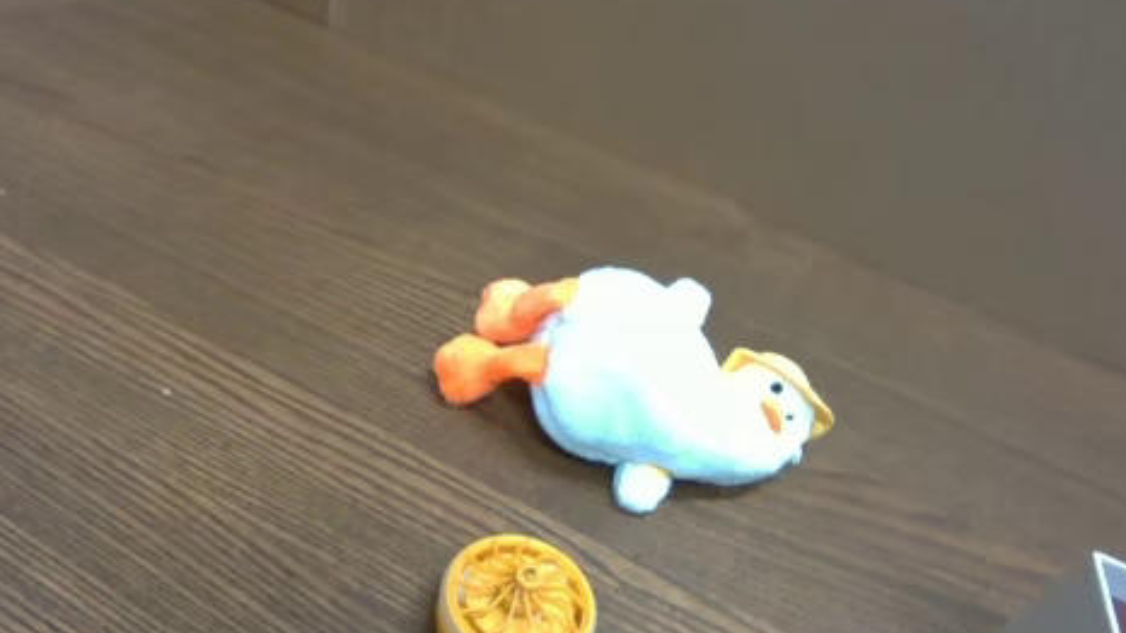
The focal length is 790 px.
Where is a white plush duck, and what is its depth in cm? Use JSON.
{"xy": [665, 414], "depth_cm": 31.0}
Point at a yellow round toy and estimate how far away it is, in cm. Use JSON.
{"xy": [515, 595], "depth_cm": 25.1}
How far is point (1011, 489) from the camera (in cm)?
41.0
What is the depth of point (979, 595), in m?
0.34
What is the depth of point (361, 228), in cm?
43.7
